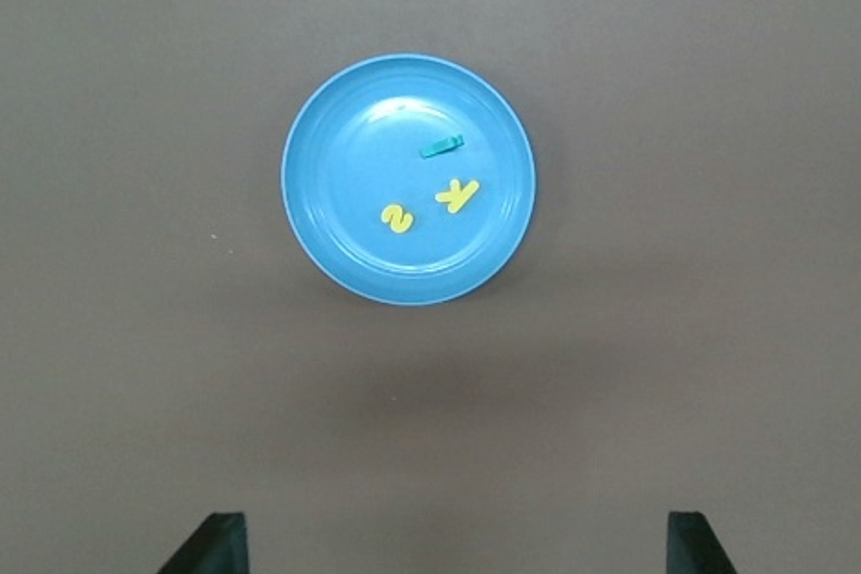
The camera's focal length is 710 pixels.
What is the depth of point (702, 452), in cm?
64.3
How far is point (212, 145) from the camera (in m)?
0.565
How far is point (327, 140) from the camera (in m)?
0.560
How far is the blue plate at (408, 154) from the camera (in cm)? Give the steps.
True size ≈ 19.6 cm
Edge pixels: (318, 90), (498, 269)
Size in pixels = √((498 − 318)² + (269 − 90)²) = 254 px
Depth = focal length × true size / size in pixels = 710 × 19.6 / 254 = 54.8 cm
